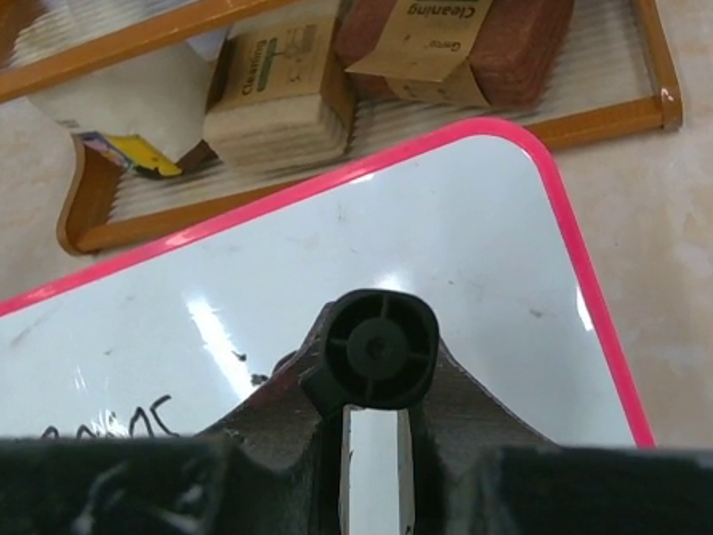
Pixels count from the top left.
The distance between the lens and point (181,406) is 10.2 inches.
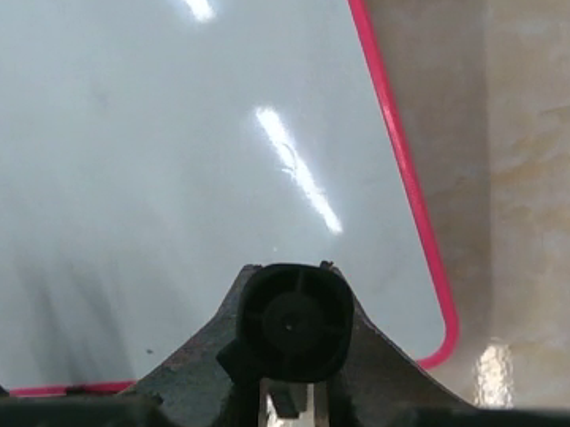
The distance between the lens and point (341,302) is 3.5 inches.
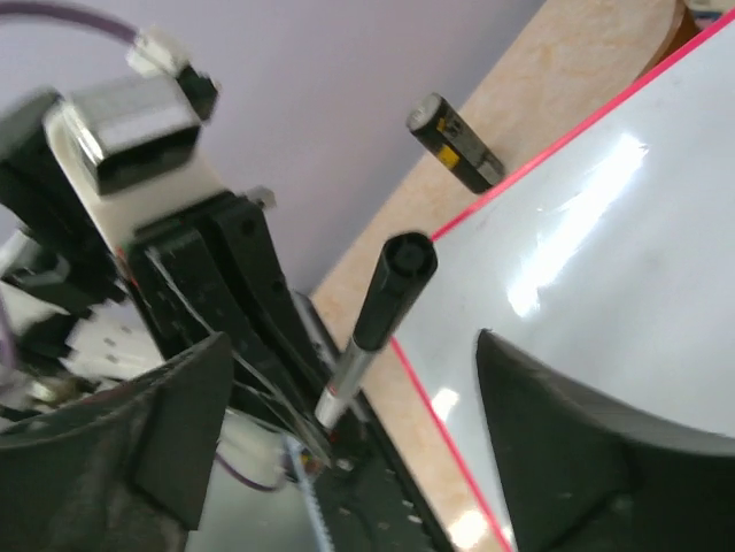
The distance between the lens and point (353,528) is 20.0 inches.
